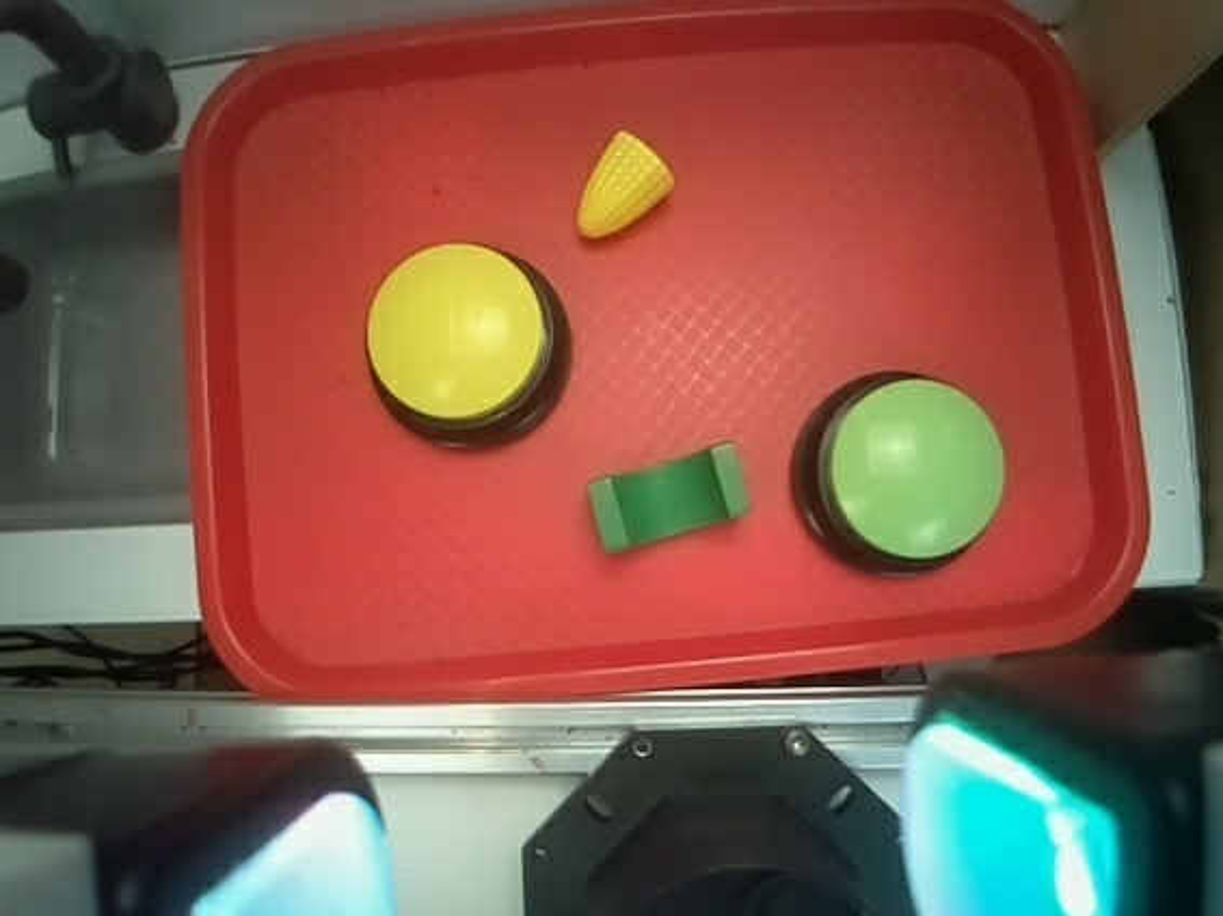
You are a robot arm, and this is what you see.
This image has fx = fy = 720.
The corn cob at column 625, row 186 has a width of 0.028 metres.
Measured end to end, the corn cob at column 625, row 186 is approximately 0.044 metres.
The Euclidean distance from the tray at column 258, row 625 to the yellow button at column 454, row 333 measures 0.148 metres.
